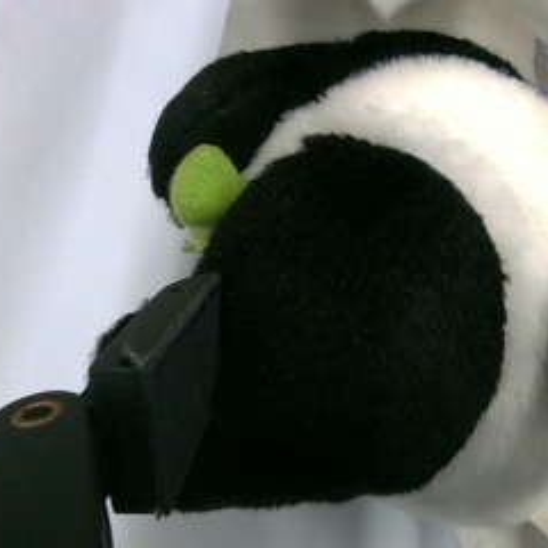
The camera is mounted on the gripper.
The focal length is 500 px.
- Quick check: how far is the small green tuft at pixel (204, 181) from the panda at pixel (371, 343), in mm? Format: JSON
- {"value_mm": 42}
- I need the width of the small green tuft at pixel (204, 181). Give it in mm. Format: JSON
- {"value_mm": 12}
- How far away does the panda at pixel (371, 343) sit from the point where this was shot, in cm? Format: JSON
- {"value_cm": 8.7}
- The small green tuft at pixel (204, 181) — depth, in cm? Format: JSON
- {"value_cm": 9.0}
